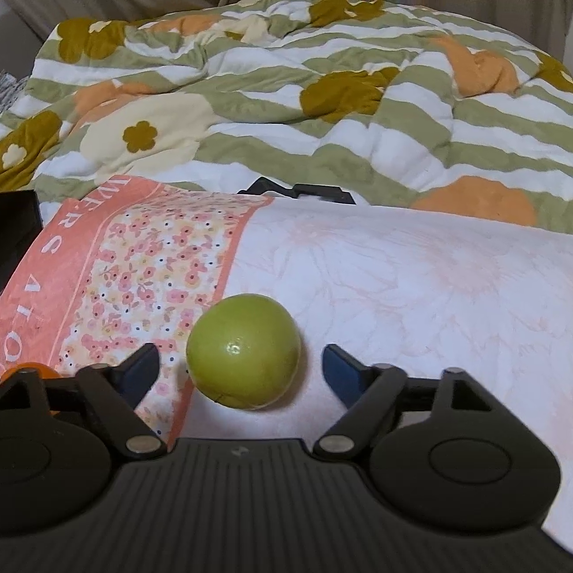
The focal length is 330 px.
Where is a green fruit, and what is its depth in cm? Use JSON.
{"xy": [243, 350], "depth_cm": 13.2}
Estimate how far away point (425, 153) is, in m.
0.395
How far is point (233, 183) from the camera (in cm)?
47.4
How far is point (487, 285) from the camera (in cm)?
15.6
